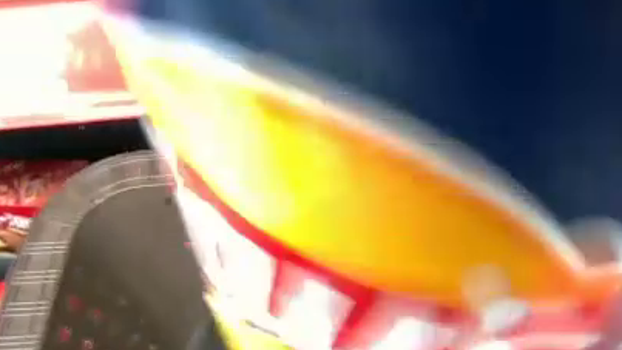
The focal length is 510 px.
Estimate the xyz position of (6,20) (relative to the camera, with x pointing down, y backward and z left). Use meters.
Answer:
(-0.046, -0.156, 0.091)

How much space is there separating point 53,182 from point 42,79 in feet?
1.043

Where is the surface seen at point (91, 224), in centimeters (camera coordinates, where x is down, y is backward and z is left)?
(1.6, -16.6, 7.1)

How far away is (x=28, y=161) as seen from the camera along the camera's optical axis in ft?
1.554

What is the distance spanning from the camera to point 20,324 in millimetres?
142

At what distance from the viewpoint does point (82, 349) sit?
15.5 centimetres

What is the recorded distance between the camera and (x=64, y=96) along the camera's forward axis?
17.3 cm

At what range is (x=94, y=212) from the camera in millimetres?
166

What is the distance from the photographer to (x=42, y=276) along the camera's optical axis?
0.150 metres

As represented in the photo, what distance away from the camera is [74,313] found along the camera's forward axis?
0.155 metres

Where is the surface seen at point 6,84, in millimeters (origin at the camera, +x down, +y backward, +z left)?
(-30, -170, 99)

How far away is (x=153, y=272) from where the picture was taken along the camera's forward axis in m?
0.189

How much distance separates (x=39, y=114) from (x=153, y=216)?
0.170ft

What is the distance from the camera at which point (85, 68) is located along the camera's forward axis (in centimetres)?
16.7

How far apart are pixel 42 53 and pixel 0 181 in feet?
1.186
